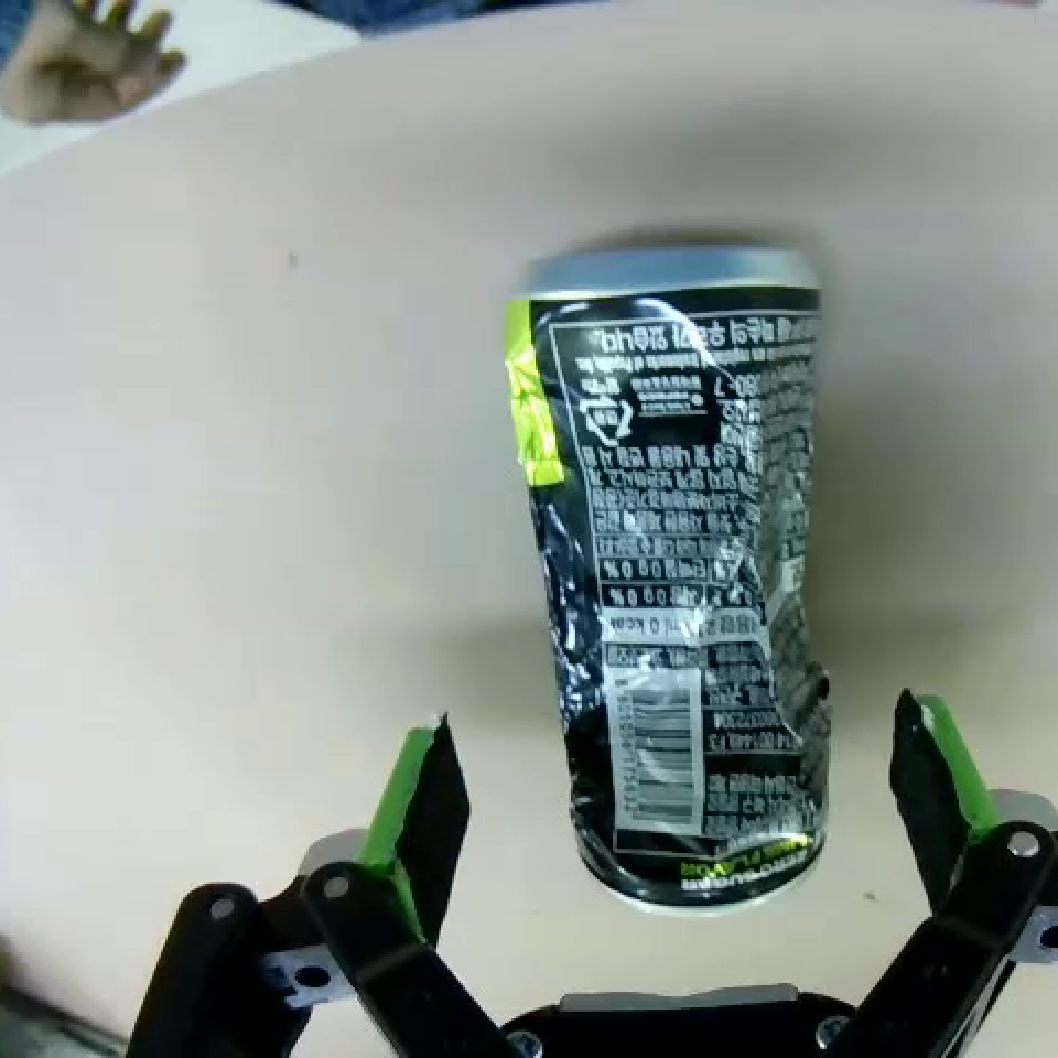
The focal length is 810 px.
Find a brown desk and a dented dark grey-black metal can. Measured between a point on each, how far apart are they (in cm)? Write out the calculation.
Brown desk: at (208, 488), depth ≈ 17.3 cm
Dented dark grey-black metal can: at (673, 578), depth ≈ 12.1 cm
Gap across the image ≈ 11.0 cm
Depth gap = 17.3 − 12.1 = 5.2 cm
Straight-line distance = √(gap across the image² + depth gap²) = √(11.0² + 5.2²) = 12.2 cm
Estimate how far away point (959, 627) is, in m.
0.160
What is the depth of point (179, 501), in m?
0.175
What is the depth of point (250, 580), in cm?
17.9
